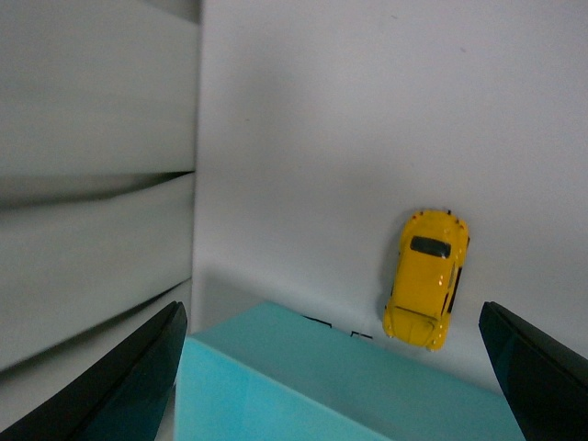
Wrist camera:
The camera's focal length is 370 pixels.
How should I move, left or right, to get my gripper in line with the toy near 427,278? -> Right
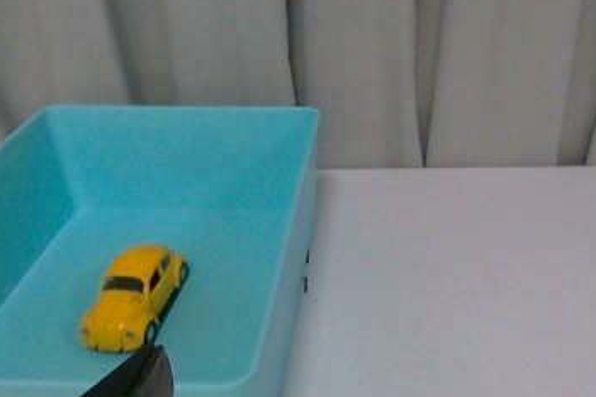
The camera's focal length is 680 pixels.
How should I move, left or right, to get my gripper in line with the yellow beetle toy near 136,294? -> Left
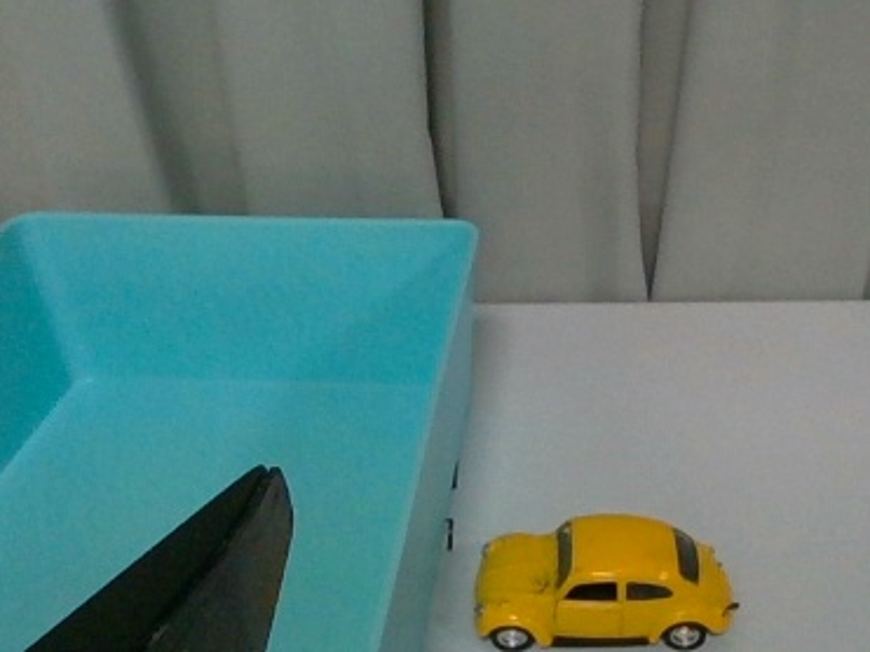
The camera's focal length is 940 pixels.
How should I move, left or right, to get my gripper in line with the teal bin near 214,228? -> Left
